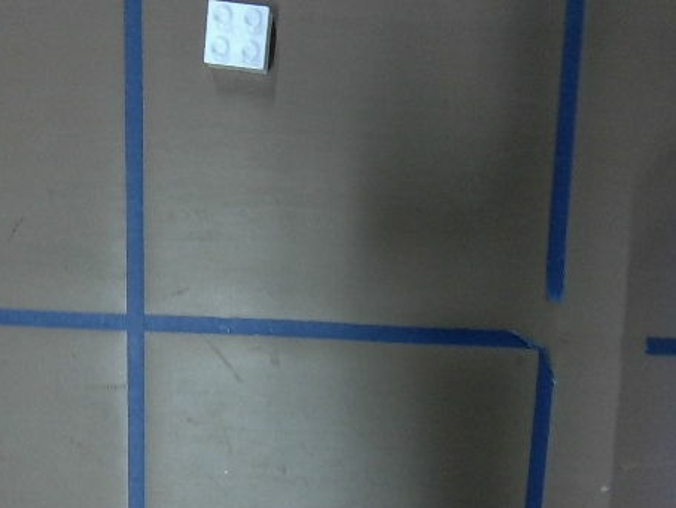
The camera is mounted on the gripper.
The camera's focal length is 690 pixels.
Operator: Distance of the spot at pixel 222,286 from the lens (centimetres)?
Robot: 40.1 centimetres
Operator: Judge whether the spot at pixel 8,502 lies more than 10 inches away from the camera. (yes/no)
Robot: yes
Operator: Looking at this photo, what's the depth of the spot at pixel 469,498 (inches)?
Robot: 16.3 inches
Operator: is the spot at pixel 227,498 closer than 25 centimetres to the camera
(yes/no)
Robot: no
